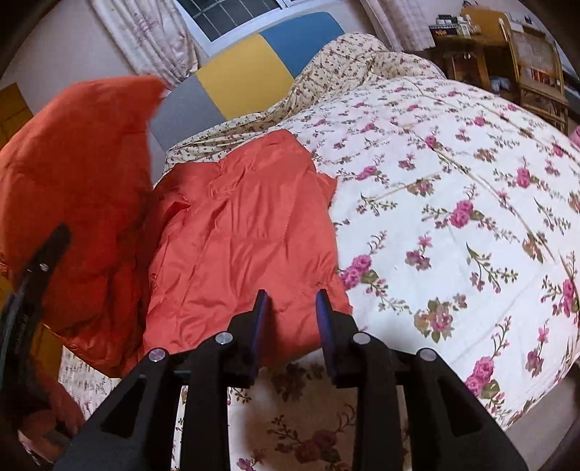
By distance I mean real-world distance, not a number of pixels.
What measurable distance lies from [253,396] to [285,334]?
66 millimetres

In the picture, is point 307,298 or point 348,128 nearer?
point 307,298

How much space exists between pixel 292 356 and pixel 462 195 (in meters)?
0.20

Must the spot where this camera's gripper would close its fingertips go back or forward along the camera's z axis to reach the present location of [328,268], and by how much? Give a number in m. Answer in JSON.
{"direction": "forward", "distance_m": 0.024}

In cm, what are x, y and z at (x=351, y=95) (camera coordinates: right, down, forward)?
(14.3, -34.0, 41.6)

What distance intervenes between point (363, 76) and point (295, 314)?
1.07 m

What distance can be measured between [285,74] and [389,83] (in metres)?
0.69

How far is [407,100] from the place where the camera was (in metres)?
0.30

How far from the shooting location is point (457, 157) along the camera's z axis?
0.18 meters

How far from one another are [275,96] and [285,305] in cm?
104.9

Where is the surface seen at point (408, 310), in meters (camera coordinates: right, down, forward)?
(0.079, 0.044, 0.128)

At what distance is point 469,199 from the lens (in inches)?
5.78

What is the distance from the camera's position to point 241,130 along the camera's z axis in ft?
3.06

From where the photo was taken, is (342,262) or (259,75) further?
(259,75)

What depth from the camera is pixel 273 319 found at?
0.13m

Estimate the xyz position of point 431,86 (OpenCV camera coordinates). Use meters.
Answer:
(0.289, -0.320, 0.298)

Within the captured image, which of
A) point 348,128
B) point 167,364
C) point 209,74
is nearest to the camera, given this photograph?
point 167,364

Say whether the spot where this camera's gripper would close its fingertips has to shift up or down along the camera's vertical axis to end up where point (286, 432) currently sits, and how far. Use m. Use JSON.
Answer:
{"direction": "down", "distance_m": 0.092}

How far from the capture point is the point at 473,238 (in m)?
0.13

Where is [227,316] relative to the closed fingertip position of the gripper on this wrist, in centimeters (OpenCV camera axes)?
(-4.4, 1.4, 1.8)

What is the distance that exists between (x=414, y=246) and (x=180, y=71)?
1.39 metres

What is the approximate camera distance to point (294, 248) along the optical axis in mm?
164

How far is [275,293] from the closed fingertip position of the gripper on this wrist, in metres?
0.02

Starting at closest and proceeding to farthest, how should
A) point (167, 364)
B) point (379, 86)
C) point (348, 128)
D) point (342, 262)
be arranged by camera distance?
point (167, 364) → point (342, 262) → point (348, 128) → point (379, 86)

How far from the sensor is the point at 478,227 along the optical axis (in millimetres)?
130

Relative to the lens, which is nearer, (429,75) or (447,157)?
(447,157)

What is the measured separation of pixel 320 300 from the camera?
0.362 feet
